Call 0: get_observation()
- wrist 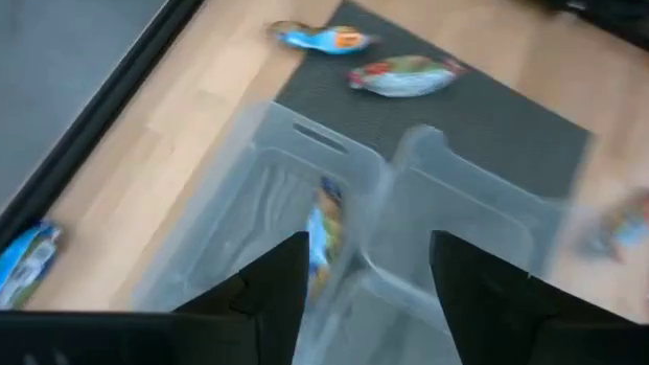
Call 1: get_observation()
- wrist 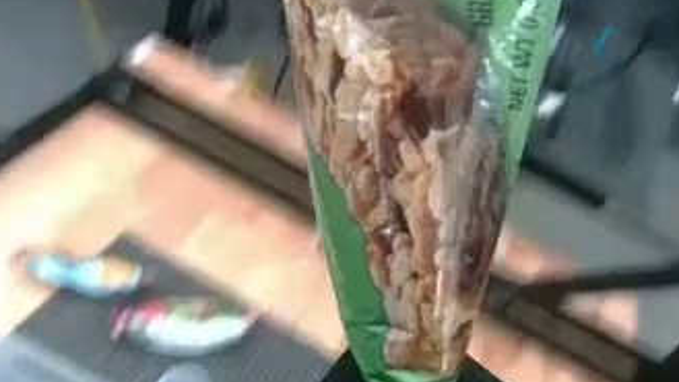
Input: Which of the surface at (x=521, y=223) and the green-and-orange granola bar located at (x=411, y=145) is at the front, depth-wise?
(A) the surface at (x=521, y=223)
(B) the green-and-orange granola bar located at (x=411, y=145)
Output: B
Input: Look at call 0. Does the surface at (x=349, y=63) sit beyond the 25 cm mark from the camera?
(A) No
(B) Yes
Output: B
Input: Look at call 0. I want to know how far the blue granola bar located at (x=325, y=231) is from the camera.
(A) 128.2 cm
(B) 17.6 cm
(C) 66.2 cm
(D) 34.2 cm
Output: D
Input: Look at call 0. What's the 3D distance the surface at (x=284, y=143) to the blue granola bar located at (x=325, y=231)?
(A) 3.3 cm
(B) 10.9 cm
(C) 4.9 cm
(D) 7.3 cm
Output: B
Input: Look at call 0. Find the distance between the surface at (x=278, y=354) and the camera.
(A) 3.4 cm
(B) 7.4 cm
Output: B
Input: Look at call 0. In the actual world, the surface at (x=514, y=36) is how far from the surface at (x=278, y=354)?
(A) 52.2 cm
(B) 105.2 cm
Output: A
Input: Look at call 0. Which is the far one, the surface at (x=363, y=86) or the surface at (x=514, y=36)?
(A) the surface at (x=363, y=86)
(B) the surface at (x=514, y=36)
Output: B
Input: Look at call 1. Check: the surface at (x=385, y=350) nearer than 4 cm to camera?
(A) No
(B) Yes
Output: A
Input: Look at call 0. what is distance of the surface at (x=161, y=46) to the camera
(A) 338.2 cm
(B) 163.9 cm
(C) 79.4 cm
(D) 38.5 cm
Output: D
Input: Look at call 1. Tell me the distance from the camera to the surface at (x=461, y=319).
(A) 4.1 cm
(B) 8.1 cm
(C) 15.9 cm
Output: B
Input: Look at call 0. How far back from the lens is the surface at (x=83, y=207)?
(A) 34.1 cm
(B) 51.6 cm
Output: A
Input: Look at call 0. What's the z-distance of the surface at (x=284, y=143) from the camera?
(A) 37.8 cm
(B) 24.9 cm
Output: A
